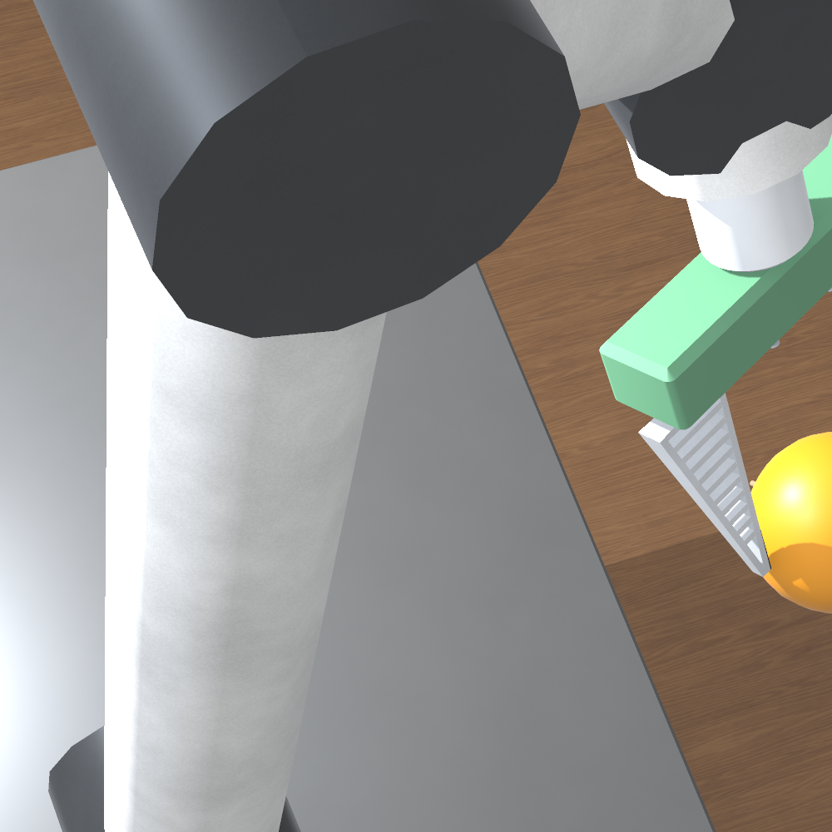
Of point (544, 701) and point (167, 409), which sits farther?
point (544, 701)

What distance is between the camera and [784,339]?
7.274 feet

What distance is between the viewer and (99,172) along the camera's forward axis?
3.935 ft

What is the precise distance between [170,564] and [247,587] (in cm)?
2.3

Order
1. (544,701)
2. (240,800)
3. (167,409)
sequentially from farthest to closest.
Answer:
(544,701) > (240,800) > (167,409)

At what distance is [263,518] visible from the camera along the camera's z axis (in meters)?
0.512

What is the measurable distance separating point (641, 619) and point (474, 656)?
1.036 m

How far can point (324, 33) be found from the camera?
1.130 ft

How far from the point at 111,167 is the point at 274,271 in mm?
39

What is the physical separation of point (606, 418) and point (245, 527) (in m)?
1.673

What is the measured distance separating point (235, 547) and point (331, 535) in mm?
38

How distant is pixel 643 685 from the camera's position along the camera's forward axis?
1.020 m

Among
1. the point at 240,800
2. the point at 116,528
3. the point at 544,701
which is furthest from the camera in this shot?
the point at 544,701

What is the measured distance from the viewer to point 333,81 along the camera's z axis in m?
0.350

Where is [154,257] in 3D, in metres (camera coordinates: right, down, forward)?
(-0.051, -0.031, 0.372)

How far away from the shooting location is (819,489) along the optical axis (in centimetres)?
75.1

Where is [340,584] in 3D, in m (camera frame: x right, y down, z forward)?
(-0.042, 0.093, 1.053)

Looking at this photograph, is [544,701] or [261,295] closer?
[261,295]

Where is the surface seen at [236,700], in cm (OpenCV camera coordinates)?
(-5.7, 9.1, 60.6)

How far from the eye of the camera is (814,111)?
0.617 metres

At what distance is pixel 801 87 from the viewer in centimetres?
60.3

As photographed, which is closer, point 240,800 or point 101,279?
point 240,800

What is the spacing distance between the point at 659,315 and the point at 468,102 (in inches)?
12.30
